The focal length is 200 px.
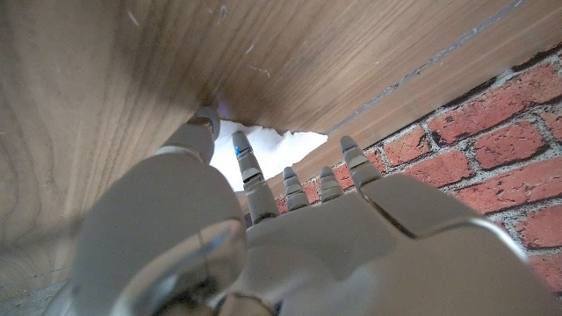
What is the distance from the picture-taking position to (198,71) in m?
0.110

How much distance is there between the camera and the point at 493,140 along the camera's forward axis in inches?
14.39

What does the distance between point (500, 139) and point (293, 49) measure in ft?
1.535

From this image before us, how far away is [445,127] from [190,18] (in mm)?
507

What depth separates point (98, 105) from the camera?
0.106 metres

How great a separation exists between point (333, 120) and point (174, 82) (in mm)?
195

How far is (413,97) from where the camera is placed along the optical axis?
29.2 centimetres

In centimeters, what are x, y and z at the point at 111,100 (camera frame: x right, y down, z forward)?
(-8.9, -3.1, 10.5)

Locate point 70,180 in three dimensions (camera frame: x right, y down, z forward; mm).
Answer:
(-164, 13, 155)

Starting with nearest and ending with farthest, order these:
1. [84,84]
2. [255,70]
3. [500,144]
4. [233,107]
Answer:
[84,84]
[255,70]
[233,107]
[500,144]

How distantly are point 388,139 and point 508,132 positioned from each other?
0.191m

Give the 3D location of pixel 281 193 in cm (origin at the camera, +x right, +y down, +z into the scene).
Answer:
(1.5, 9.3, 64.4)

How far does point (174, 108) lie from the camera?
0.128m

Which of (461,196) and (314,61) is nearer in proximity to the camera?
(314,61)

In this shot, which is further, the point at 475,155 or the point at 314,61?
the point at 475,155

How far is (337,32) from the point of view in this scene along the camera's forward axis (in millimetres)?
124

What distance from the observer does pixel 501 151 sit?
360mm

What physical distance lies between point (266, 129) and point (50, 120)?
0.146 m

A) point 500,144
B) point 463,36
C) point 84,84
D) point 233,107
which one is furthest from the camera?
point 500,144

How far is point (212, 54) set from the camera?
104mm

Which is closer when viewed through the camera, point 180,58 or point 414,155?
point 180,58

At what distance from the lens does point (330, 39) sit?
127 millimetres

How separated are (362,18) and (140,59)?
0.127 m
